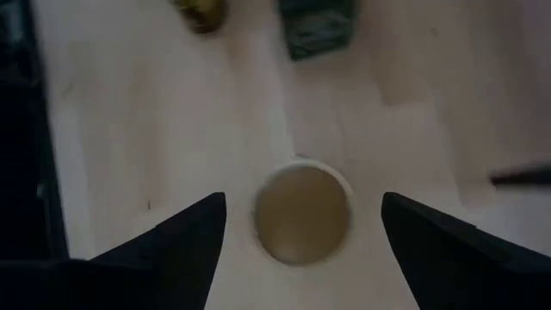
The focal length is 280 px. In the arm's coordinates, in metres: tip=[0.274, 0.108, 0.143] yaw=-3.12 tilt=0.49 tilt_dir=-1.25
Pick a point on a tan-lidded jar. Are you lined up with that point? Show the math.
Tan-lidded jar: at (303, 212)
Going straight down, the gripper lands at: (308, 199)
Error right in the picture ~ -0.003 m
Error up in the picture ~ -0.006 m
Picture right, in the arm's axes = (cos(yaw), sin(yaw)) = (cos(-3.12), sin(-3.12)) = (-1.000, -0.022)
Picture up, in the arm's axes = (-sin(yaw), cos(yaw)) = (0.022, -1.000)
Move = error right * picture right + error up * picture up = -0.003 * (-1.000, -0.022) + (-0.006) * (0.022, -1.000) = (0.003, 0.006) m
Target = tip + move = (0.274, 0.108) + (0.003, 0.006) = (0.277, 0.114) m
Length of the move = sqrt(0.003**2 + 0.006**2) = 0.007 m
Lined up (within 0.02 m)? 0.007 < 0.02, so yes
